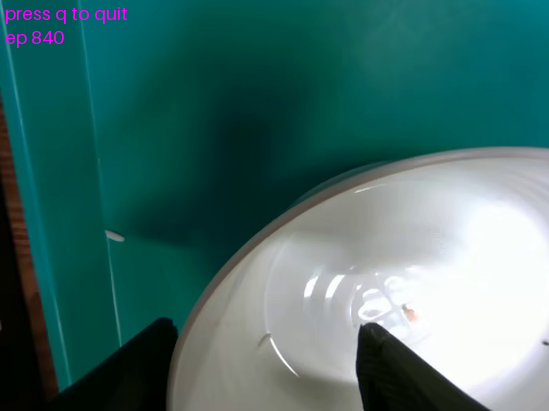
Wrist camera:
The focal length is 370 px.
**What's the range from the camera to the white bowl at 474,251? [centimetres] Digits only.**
11.0

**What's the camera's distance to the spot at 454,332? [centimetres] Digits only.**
12.3

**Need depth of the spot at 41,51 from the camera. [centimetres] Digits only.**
9.4

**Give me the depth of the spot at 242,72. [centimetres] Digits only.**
10.0

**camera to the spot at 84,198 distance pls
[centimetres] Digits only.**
11.0

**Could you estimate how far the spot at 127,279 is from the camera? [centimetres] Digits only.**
12.3

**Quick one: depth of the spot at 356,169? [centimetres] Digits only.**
10.6

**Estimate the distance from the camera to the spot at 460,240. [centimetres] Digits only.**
10.8

